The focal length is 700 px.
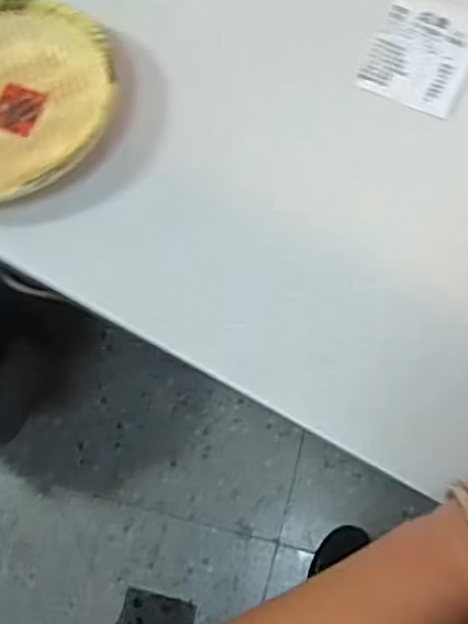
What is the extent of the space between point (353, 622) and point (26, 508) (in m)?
1.18

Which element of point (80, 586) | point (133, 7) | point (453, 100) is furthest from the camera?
point (80, 586)

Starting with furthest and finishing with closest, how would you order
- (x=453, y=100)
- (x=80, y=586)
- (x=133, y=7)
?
(x=80, y=586) → (x=133, y=7) → (x=453, y=100)

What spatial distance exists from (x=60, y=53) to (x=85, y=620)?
3.509ft

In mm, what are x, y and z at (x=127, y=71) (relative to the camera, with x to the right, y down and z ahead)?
(-80, -186, 540)

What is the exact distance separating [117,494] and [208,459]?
17.2cm

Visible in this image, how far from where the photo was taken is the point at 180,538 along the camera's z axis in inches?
52.60

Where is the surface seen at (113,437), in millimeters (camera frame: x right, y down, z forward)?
(-217, 229, 1412)

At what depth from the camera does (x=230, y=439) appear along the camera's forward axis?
134.2cm

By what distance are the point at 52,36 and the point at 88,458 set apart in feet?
3.26

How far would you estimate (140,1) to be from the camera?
579mm

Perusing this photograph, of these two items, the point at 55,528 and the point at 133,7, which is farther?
the point at 55,528

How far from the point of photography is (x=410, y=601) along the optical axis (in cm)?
31.8

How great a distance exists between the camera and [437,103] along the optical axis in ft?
1.62

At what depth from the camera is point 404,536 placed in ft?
1.15

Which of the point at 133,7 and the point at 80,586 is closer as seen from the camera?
the point at 133,7

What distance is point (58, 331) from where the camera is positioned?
1.39 m

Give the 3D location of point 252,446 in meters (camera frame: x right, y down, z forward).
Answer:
(0.040, 0.241, 1.331)

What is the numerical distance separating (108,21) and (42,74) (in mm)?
70

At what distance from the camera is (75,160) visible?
516 mm

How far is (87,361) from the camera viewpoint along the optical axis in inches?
55.03

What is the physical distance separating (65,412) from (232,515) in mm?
370
